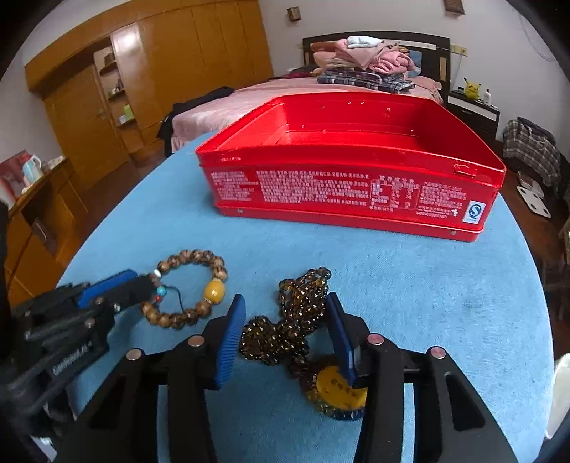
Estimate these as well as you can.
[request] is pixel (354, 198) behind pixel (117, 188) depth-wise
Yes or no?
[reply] no
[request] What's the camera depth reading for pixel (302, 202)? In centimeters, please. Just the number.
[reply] 15.9
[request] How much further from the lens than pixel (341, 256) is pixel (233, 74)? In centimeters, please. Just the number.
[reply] 234.0
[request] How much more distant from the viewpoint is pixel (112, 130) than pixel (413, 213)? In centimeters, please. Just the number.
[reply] 196.7
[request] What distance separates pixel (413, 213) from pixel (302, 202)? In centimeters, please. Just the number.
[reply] 8.1
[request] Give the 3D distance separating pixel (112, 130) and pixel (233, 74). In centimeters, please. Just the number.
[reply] 197.2
